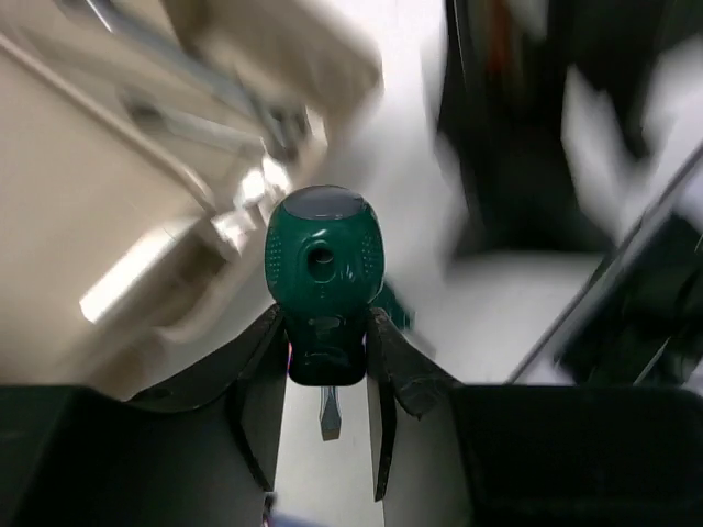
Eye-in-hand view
Query: If you measured the fat green screwdriver with a tape, what would you get along its longest side, in cm?
Result: About 5.7 centimeters.
Query: Teleop here, how wide is the fat green screwdriver so I can set the jaws, in cm?
Result: About 3.1 centimeters.
